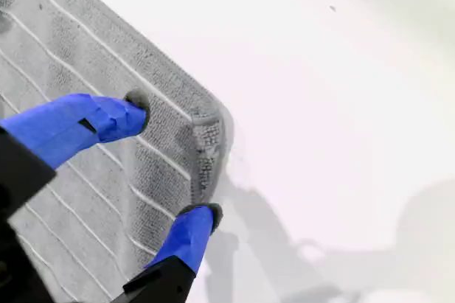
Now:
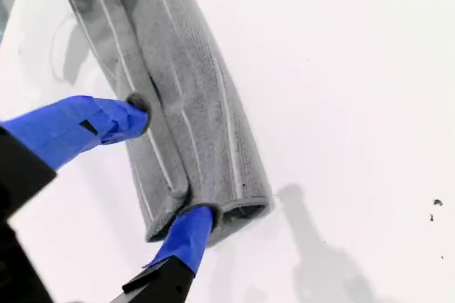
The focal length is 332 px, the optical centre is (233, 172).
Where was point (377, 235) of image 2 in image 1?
out of view
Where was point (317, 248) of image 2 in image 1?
out of view
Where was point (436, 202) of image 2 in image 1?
out of view
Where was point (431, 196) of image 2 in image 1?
out of view
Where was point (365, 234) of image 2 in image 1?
out of view
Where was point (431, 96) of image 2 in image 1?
hidden
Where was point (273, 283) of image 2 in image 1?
out of view
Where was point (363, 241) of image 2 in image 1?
out of view
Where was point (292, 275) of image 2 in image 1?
out of view
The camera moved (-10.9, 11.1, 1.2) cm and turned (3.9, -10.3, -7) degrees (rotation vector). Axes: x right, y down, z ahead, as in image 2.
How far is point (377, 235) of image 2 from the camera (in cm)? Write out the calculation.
In image 1: out of view, so can't triangulate
Estimated depth ≈ 19.9 cm
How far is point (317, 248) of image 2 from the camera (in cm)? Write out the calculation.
In image 1: out of view, so can't triangulate
Estimated depth ≈ 22.2 cm
